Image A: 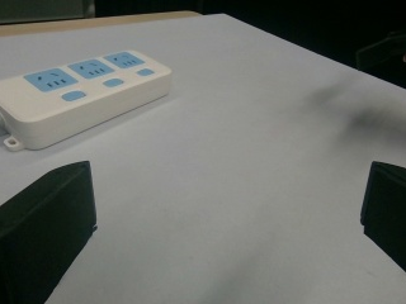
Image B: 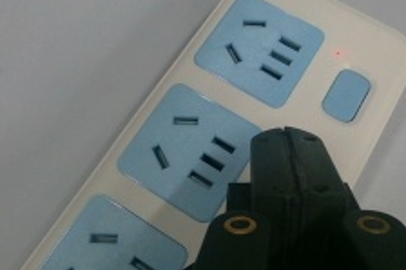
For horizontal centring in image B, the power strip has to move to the left.
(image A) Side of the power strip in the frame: left.
